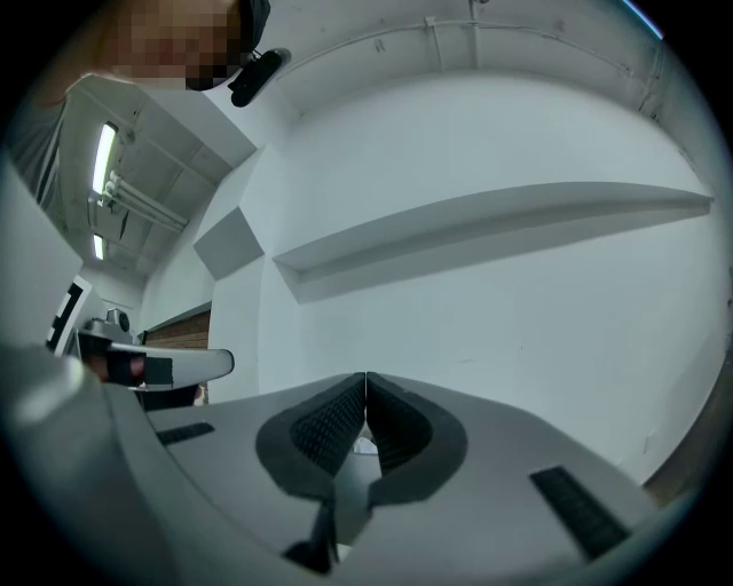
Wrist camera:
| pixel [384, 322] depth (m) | 0.55 |
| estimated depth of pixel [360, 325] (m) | 0.58 |
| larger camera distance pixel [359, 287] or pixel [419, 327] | pixel [359, 287] |
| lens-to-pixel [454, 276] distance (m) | 0.52 |
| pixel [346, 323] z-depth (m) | 0.60 |
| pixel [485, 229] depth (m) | 0.52 |
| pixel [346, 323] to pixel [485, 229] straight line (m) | 0.59 |
